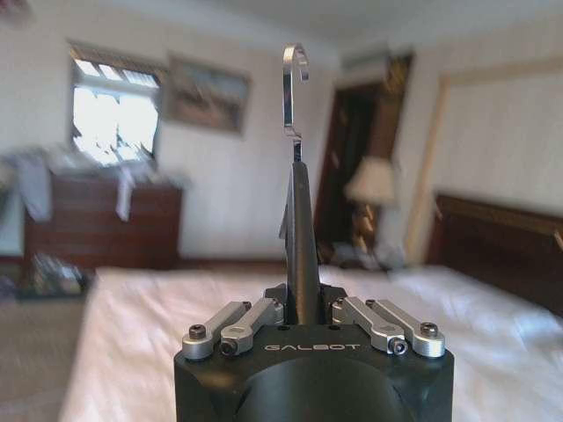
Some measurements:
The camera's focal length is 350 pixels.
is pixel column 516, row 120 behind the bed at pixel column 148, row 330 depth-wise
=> yes
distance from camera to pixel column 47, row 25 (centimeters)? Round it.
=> 274 centimeters
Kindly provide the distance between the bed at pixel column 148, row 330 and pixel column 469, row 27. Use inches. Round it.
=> 106 inches
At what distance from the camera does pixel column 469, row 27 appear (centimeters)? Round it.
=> 237 centimeters
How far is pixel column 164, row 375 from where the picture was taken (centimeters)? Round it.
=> 92 centimeters
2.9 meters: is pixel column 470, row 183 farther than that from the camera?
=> no
